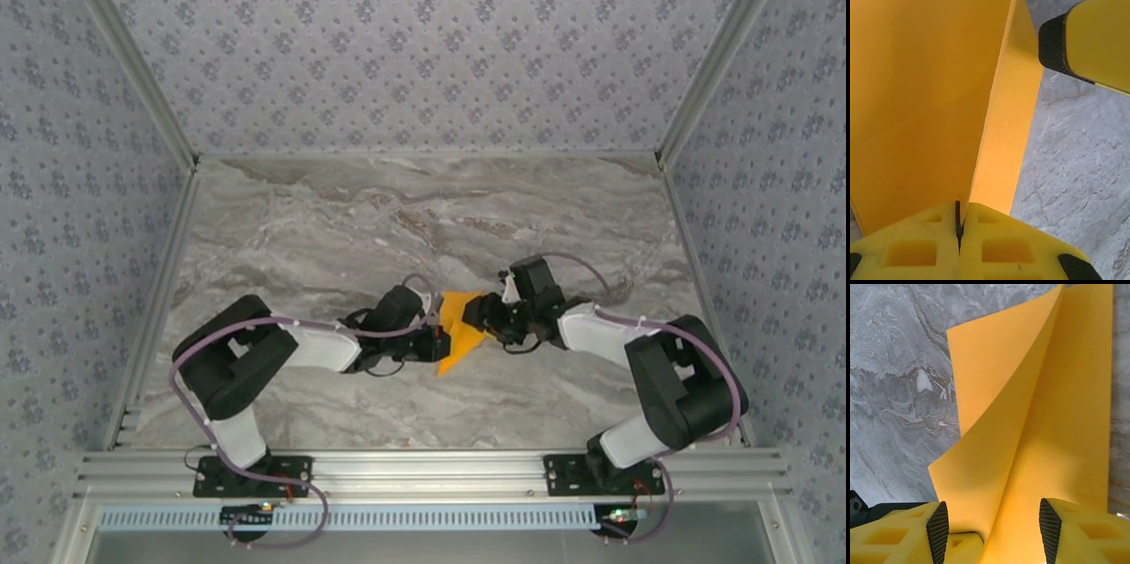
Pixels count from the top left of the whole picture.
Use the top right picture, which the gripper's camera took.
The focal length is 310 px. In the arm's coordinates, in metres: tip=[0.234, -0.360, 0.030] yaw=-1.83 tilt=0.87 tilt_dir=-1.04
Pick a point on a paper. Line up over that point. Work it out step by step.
Paper: pixel (911, 56)
Where the gripper would land: (931, 213)
Offset right in the image: about -0.010 m
Offset up in the image: about 0.050 m
Image right, in the arm's axes = (cos(yaw), sin(yaw)) = (cos(-1.83), sin(-1.83)) = (-0.256, -0.967)
Image up, in the arm's axes = (-sin(yaw), cos(yaw)) = (0.967, -0.256)
Move = offset right * image right + offset up * image up = -0.010 * (-0.256, -0.967) + 0.050 * (0.967, -0.256) = (0.051, -0.003) m
New position = tip + move = (0.234, -0.360) + (0.051, -0.003) = (0.285, -0.363) m
Distance to move = sqrt(0.051^2 + (-0.003)^2) = 0.051 m
Lined up before moving (within 0.02 m)? 0.051 >= 0.02, so no
